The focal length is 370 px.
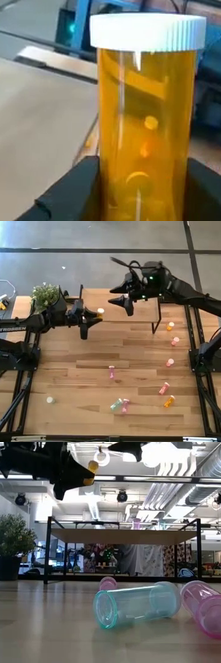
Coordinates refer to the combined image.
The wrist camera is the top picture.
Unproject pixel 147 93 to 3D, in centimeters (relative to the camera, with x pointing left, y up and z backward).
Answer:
(-0.8, 0.4, -8.4)

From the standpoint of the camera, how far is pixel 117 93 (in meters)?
0.087

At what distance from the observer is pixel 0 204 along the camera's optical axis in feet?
0.778

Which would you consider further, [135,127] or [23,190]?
[23,190]

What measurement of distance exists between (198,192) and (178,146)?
0.039 feet

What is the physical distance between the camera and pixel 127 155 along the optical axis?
0.088m

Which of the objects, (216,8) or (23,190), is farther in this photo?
(216,8)

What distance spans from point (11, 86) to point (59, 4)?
12.004ft

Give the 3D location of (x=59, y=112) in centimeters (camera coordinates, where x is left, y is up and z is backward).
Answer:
(4.8, -0.2, -34.4)

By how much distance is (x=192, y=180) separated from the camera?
90mm

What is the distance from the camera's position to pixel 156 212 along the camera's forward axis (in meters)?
0.090

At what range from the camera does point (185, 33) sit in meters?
0.082

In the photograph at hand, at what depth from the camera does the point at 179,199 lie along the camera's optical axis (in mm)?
94

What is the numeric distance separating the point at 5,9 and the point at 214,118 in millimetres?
3149

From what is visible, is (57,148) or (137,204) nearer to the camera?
(137,204)

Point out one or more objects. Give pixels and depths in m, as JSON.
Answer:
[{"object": "orange medicine bottle", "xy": [141, 171], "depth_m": 0.088}]

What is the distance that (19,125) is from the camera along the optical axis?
315mm

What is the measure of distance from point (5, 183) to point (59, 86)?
6.07 inches
